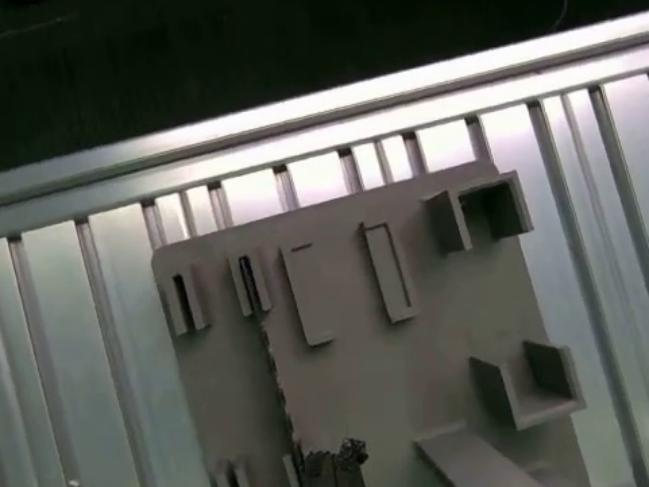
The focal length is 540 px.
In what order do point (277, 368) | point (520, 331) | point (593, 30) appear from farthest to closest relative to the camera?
point (593, 30) > point (520, 331) > point (277, 368)

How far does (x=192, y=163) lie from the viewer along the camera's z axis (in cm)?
31.1

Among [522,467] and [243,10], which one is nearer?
[522,467]

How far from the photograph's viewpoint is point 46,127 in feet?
3.541

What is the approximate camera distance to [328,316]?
294 mm

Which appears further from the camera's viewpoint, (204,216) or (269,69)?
(269,69)

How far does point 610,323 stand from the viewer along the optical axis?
1.068 ft

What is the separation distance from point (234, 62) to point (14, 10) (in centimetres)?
47.7

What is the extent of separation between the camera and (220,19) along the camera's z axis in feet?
3.692

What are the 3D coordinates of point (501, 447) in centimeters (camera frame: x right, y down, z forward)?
(10.1, 11.6, 30.8)

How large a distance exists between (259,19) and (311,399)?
39.99 inches

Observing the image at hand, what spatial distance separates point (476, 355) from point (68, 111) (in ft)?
3.444

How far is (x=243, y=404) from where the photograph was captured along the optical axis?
0.296m

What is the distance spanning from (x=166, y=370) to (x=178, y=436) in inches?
1.50

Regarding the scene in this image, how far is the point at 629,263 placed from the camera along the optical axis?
0.329m

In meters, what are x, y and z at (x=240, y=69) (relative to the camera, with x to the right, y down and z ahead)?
(-0.177, -0.367, 1.122)

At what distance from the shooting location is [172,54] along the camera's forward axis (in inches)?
43.70
